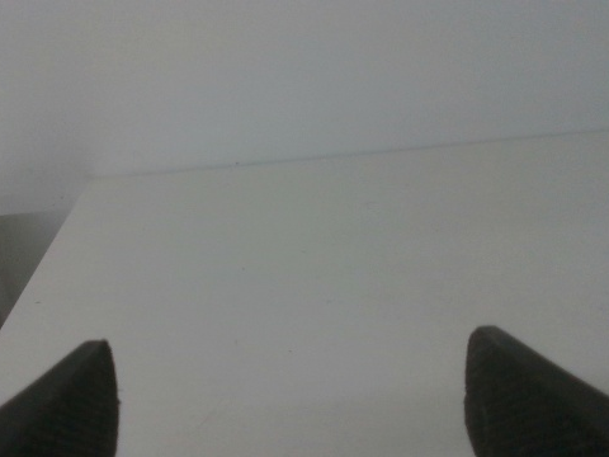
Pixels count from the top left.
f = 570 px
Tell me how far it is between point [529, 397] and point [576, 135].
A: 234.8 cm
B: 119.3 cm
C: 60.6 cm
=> C
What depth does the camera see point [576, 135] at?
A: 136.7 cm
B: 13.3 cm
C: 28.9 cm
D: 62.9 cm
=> D
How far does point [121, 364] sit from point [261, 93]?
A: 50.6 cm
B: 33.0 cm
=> B
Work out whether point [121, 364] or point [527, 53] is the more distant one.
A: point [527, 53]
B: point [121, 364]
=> A
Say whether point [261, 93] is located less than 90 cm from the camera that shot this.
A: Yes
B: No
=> A
